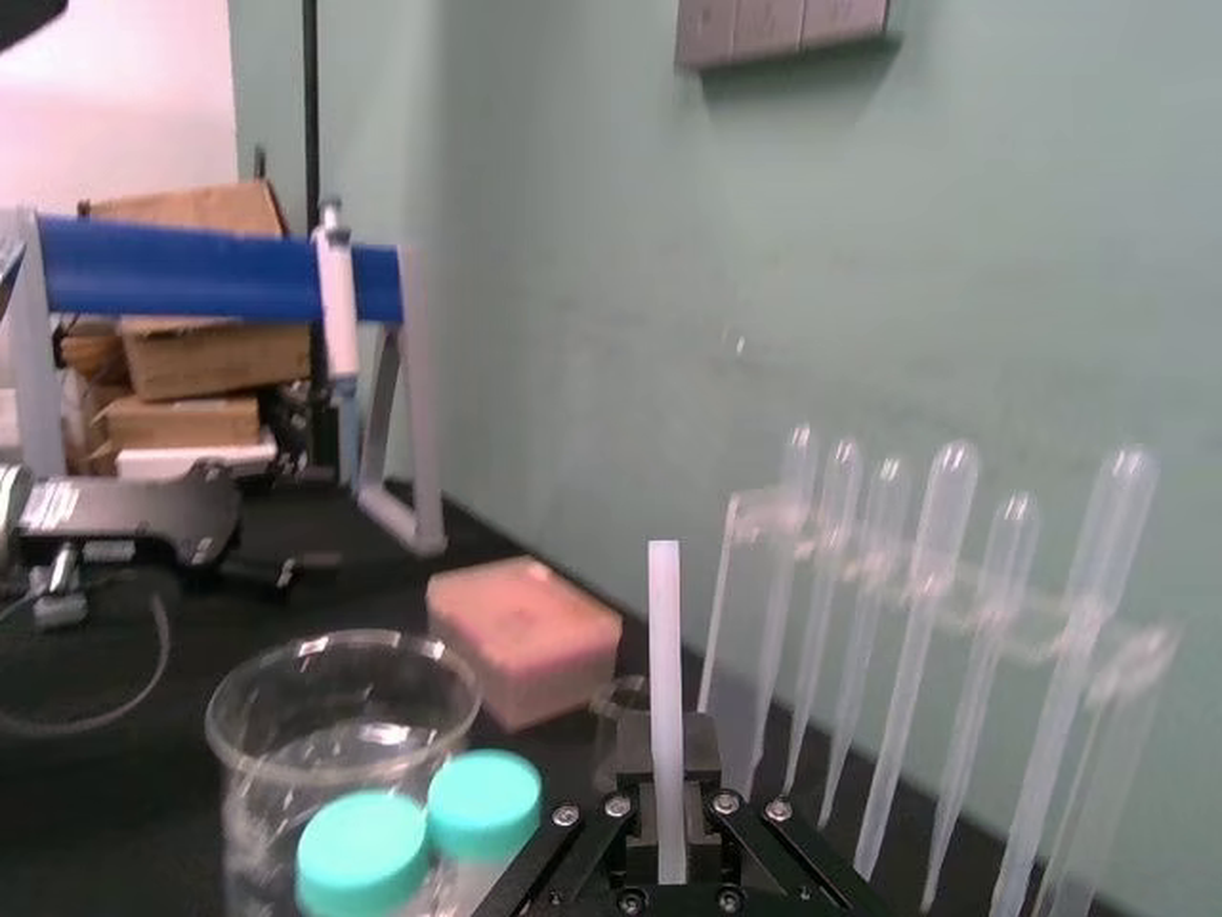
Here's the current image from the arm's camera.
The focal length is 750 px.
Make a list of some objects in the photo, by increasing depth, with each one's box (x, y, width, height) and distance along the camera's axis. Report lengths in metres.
1. white pipette: [989, 447, 168, 470], 0.214 m
2. clear test tube rack: [699, 483, 481, 434], 0.219 m
3. white pipette: [920, 493, 121, 420], 0.233 m
4. white pipette: [853, 441, 127, 438], 0.243 m
5. white pipette: [819, 457, 92, 370], 0.268 m
6. white pipette: [783, 439, 80, 356], 0.289 m
7. white pipette: [726, 426, 91, 373], 0.304 m
8. glass beaker: [206, 630, 273, 287], 0.307 m
9. glass beaker: [590, 674, 59, 119], 0.431 m
10. pink square box: [428, 556, 194, 176], 0.457 m
11. cardboard box: [95, 395, 165, 56], 1.656 m
12. cardboard box: [80, 181, 229, 220], 1.705 m
13. cardboard box: [59, 319, 69, 67], 2.009 m

